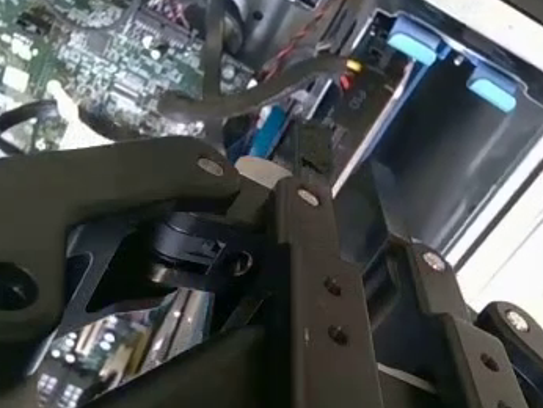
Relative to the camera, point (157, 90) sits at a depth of 36.1 cm.
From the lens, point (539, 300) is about 43.1 cm away.
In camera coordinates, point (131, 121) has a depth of 37.3 cm.
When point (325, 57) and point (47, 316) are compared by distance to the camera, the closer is point (47, 316).
